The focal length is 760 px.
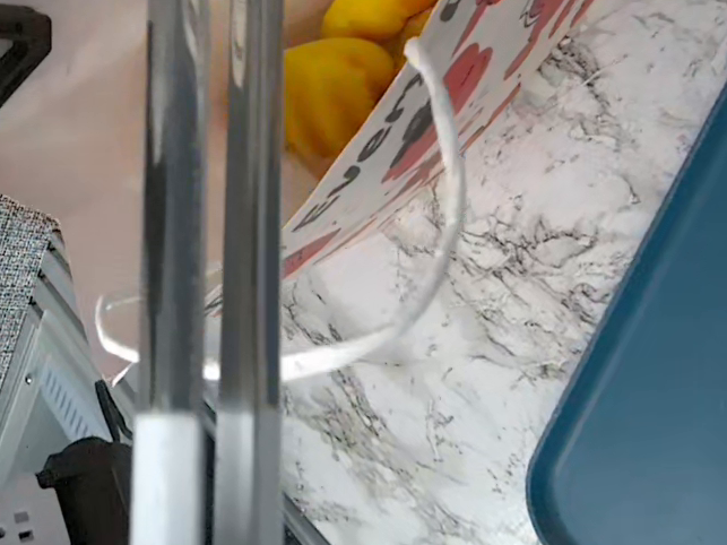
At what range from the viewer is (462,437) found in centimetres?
45.5

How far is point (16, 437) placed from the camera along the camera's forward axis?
73.6 centimetres

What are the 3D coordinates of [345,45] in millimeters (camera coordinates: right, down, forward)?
(-11, -96, 339)

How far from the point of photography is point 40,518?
422 mm

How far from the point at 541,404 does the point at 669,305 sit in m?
0.079

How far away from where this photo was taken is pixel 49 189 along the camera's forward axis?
10.42 inches

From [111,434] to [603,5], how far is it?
18.53 inches

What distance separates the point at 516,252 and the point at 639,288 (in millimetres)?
66

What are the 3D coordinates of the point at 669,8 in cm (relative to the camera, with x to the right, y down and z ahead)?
(14.3, -12.3, 40.2)

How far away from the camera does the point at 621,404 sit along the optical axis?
404 mm

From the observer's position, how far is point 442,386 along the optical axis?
0.464 m

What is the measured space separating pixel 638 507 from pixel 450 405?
102 millimetres

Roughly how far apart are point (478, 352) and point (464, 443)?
0.048 metres

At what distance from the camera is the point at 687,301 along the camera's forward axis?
0.389 meters

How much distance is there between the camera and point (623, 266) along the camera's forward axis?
411 millimetres

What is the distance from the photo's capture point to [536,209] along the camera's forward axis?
43.7cm

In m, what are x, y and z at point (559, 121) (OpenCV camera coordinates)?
(0.098, -0.077, 0.432)
